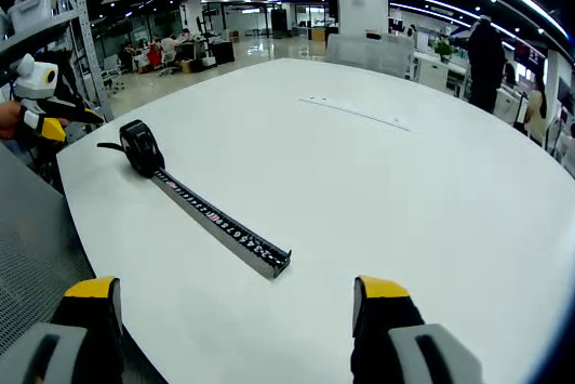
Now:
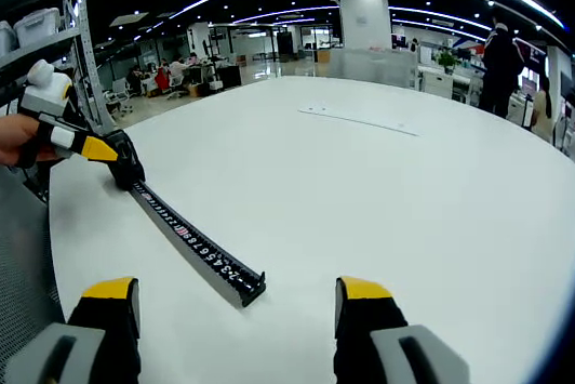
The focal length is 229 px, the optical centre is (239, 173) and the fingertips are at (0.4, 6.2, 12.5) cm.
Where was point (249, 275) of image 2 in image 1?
[278, 253]
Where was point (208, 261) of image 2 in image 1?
[242, 242]
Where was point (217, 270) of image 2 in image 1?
[251, 250]
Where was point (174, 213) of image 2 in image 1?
[202, 201]
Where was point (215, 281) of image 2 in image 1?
[250, 259]
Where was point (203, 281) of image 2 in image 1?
[239, 260]
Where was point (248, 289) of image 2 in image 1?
[278, 264]
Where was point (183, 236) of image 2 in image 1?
[215, 221]
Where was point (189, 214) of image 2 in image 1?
[214, 200]
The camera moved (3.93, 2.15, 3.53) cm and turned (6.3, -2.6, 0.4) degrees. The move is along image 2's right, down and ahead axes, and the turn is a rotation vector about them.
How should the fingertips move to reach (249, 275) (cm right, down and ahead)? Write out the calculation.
Match in image 1: (278, 253)
Lens distortion: small
With the camera's turn undone = (278, 253) rotated by (-6.3, 2.6, -0.4) degrees = (292, 283)
Parallax in x = 292 - 249 = 43 px
Pixels from centre = 292 - 239 = 53 px
Depth = (focal length * move right - pixels from centre * move ahead) / parallax = (229 * 3.93 - 53 * 3.53) / 43 = (899.97 - 187.09) / 43 = 712.88 / 43 = 16.6 cm
Right of the camera ~ 0.8 cm
Down from the camera ~ 8.0 cm
From the fingertips = (right, down, depth) - fingertips = (0.8, 8.0, 16.6) - (0.4, 6.2, 12.5) = (0.4, 1.8, 4.1) cm
Between the fingers? no
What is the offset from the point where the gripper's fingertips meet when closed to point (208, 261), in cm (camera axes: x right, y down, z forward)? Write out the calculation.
Match in image 1: (242, 242)
Lens distortion: small
With the camera's turn undone = (242, 242) rotated by (-6.3, 2.6, -0.4) degrees = (253, 271)
Parallax in x = 253 - 208 = 45 px
Pixels from centre = 253 - 239 = 14 px
Depth = (focal length * move right - pixels from centre * move ahead) / parallax = (229 * 3.93 - 14 * 3.53) / 45 = (899.97 - 49.42) / 45 = 850.55 / 45 = 18.9 cm
Right of the camera ~ -2.7 cm
Down from the camera ~ 7.7 cm
From the fingertips = (right, down, depth) - fingertips = (-2.7, 7.7, 18.9) - (0.4, 6.2, 12.5) = (-3.1, 1.5, 6.4) cm
Between the fingers? no
